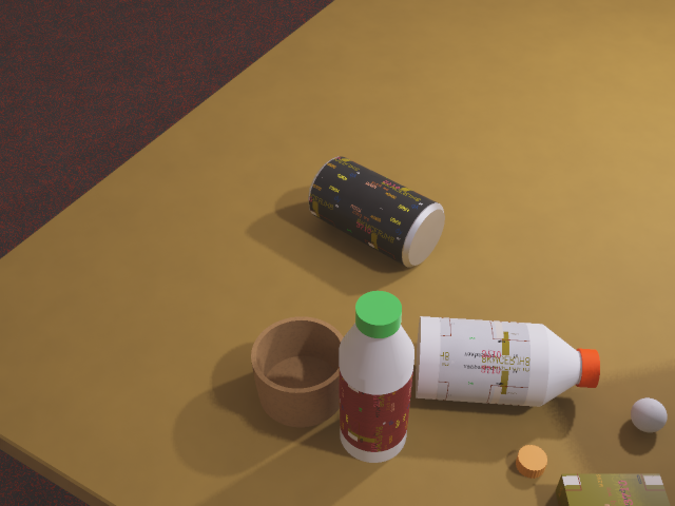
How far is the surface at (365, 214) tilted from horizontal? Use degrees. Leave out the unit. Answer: 57
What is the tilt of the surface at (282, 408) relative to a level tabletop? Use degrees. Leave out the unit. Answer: 87
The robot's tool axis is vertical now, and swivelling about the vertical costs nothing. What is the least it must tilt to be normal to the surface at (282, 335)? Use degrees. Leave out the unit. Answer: 88
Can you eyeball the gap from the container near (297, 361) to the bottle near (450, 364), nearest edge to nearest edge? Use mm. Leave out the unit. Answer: 55
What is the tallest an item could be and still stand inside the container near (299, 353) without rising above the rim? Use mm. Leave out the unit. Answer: 44
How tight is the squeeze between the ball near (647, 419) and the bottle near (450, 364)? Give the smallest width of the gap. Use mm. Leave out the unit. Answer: 32
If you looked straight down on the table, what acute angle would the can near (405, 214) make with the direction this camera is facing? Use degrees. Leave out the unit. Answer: 50
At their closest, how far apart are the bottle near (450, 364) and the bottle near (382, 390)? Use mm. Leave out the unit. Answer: 12
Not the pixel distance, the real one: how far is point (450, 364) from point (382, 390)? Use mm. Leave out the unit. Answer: 82
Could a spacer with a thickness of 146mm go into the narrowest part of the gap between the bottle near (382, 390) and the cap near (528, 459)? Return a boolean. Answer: False
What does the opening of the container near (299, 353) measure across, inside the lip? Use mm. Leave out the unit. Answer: 67
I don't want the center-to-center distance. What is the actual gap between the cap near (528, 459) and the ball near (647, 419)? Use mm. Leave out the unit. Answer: 78
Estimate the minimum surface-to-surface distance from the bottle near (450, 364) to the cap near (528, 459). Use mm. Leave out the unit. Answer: 31
